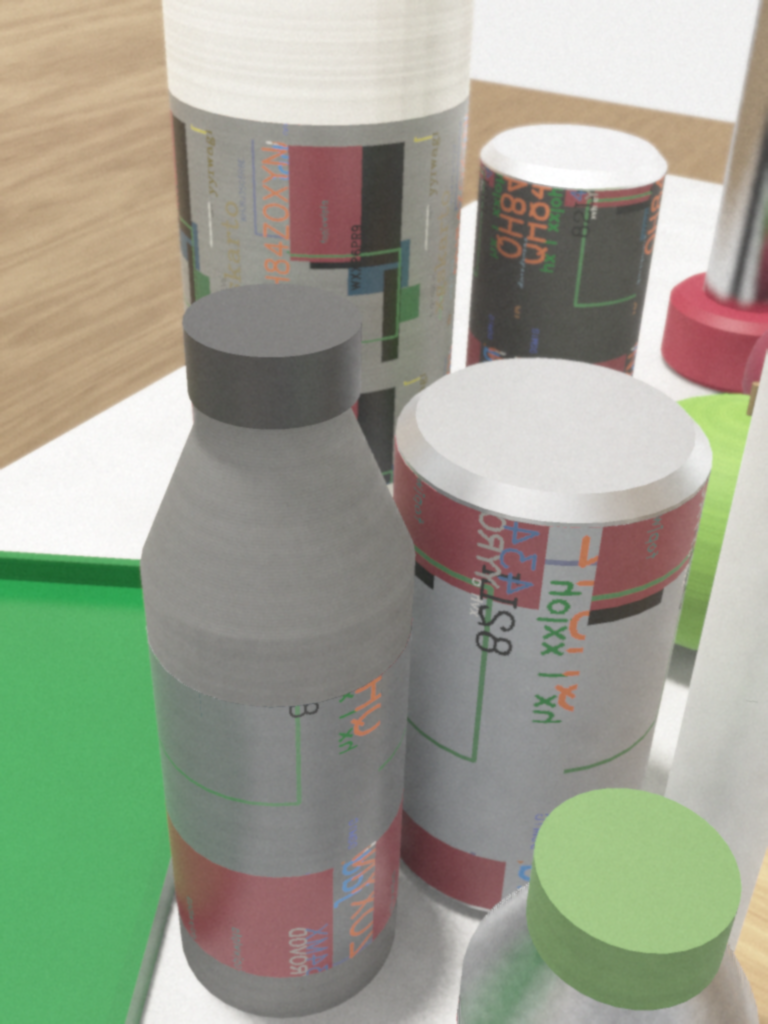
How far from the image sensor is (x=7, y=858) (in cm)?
29.0

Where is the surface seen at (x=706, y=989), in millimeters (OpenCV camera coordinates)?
(47, 70, 169)

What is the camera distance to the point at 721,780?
194 mm

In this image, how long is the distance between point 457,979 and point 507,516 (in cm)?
11.9

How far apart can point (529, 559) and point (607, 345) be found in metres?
0.22

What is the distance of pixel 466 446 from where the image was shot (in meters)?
0.23

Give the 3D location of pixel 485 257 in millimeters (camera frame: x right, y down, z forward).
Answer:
(37, -92, 418)

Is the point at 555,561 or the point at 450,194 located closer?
the point at 555,561

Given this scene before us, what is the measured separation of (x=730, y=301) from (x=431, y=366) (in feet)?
0.69

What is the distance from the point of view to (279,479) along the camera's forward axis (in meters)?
0.19

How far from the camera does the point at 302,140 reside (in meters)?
0.31

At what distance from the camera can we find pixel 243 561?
19.6cm

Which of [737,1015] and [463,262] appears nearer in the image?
[737,1015]

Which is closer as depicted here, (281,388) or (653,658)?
(281,388)

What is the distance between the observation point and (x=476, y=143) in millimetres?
4166

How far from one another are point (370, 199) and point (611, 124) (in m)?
4.44

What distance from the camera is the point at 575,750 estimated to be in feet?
0.82
